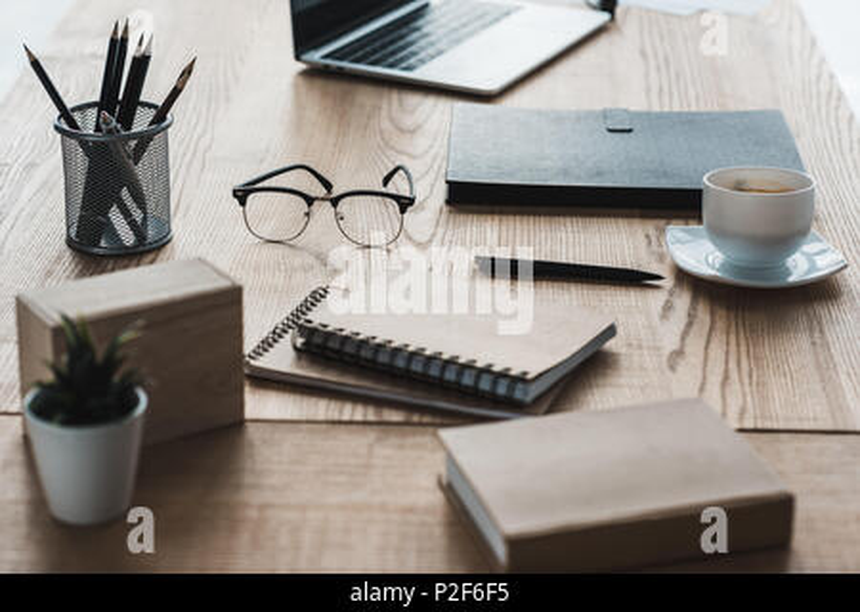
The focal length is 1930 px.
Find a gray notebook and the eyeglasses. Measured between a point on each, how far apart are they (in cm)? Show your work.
Gray notebook: pixel (602, 153), depth ≈ 161.2 cm
Eyeglasses: pixel (346, 207), depth ≈ 153.6 cm
Offset across the image ≈ 21.6 cm
Depth offset = 161.2 - 153.6 = 7.6 cm
Total distance = √(offset across the image² + depth offset²) = √(21.6² + 7.6²) = 22.9 cm
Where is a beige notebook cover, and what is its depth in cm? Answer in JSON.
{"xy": [612, 488], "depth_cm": 108.8}
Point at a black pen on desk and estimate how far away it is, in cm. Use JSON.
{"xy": [562, 270], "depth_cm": 141.4}
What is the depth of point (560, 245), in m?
1.477
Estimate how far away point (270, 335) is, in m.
1.299
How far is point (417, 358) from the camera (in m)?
1.242
